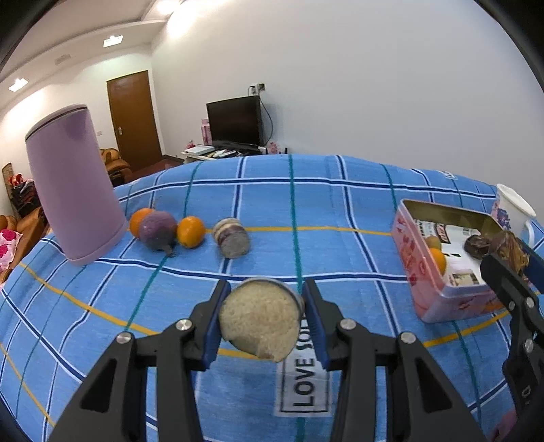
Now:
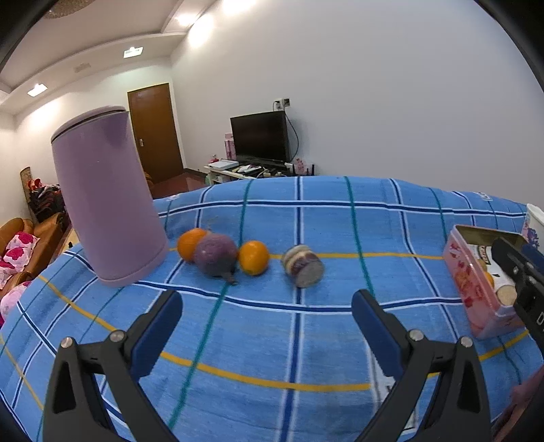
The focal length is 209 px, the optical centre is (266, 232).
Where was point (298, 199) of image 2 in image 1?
[239, 177]
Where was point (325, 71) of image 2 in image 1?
[301, 56]
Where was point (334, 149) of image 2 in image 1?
[308, 133]
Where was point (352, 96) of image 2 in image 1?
[327, 81]
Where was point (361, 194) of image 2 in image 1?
[303, 170]
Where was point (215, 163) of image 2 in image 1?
[191, 148]
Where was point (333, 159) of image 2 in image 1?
[307, 143]
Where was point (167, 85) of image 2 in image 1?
[146, 72]
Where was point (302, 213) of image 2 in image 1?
[241, 190]
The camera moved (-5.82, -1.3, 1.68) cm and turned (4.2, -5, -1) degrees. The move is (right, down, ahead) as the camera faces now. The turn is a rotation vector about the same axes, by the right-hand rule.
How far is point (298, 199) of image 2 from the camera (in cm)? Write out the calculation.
Match in image 1: (239, 177)
Lens distortion: small
Without the rotation = (239, 177) rotated by (-4.2, 5, 1) degrees = (258, 193)
Disparity in x = 258 - 298 = -40 px
Pixels from centre = 258 - 266 = -8 px
Depth = (focal length × move right - pixels from centre × move ahead) / disparity = (209 × (-5.82) - (-8) × 1.68) / (-40) = (-1216.38 - (-13.44)) / (-40) = -1202.94 / (-40) = 30.1 cm
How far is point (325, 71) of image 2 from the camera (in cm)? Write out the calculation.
Match in image 1: (301, 56)
Lens distortion: too large to triangulate
Depth ≈ 111.8 cm
